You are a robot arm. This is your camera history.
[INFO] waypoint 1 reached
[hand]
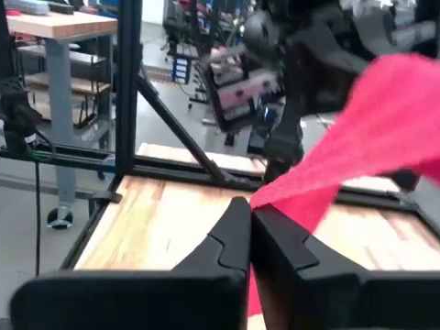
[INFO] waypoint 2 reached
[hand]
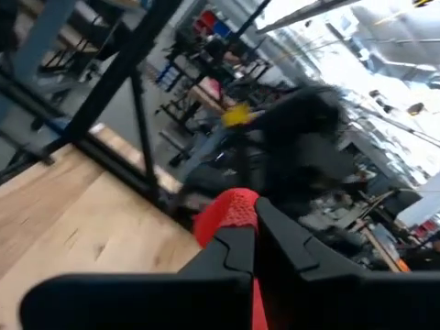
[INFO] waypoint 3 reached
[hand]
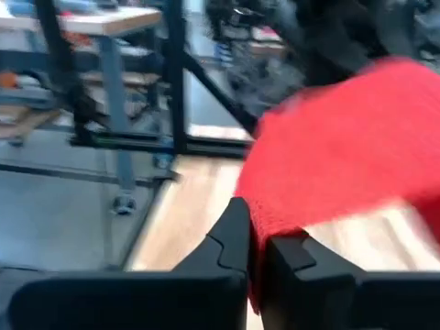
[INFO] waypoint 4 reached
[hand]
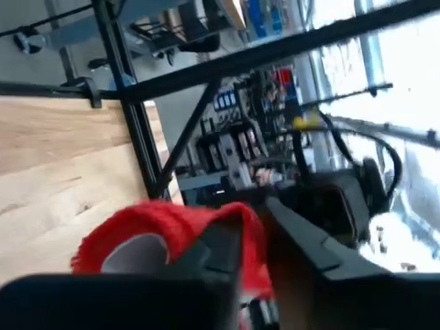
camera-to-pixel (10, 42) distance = 1.31 m.
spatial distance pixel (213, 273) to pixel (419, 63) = 4.15 m.
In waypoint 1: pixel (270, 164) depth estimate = 0.72 m.
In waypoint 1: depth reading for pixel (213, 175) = 0.70 m.
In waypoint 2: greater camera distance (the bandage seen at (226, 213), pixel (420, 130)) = Pixel (420, 130).
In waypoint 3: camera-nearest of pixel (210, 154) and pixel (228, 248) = Pixel (228, 248).
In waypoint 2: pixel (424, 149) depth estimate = 4.38 m.
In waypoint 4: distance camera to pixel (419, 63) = 3.34 m.
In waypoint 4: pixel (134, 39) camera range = 1.68 m.
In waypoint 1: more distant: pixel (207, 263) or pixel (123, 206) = Pixel (123, 206).
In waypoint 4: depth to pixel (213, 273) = 0.06 m.
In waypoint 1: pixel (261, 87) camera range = 0.21 m.
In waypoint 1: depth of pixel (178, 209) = 0.61 m.
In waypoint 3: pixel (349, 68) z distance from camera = 0.19 m.
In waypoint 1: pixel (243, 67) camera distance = 0.21 m.
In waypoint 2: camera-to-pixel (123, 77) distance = 0.61 m.
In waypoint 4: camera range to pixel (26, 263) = 0.36 m.
